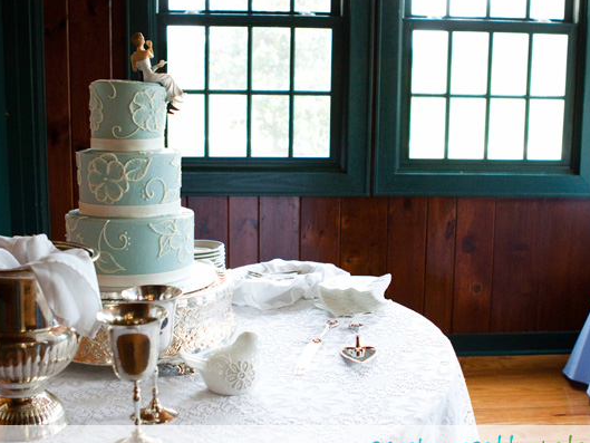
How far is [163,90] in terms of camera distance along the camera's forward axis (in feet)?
4.39

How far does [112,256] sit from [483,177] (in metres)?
1.98

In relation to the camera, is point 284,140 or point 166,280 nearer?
point 166,280

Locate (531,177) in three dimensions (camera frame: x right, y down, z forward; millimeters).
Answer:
(975, -179, 2898)

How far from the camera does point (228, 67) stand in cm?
284

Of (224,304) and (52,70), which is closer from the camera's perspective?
(224,304)

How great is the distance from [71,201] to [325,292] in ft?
5.19

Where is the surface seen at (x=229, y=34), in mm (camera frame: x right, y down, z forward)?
(-263, -749, 2818)

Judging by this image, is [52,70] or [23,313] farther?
[52,70]

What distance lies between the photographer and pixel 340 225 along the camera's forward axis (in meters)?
2.89

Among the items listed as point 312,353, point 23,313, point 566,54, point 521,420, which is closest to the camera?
point 23,313

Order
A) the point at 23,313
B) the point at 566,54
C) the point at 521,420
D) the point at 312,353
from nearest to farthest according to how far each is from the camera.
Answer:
the point at 23,313, the point at 312,353, the point at 521,420, the point at 566,54

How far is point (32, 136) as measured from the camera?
2731 millimetres

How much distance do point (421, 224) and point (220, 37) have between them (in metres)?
1.12

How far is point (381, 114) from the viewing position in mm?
2835

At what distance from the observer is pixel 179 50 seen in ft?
9.24

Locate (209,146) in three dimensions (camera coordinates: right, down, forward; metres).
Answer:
(-0.35, -0.30, 2.87)

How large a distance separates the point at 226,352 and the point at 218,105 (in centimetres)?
190

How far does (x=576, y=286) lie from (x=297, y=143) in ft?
4.39

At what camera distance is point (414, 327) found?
4.69 feet

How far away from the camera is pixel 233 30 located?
2.82m

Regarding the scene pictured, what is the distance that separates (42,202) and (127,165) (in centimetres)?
165

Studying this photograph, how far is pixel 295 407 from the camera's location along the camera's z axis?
1034mm
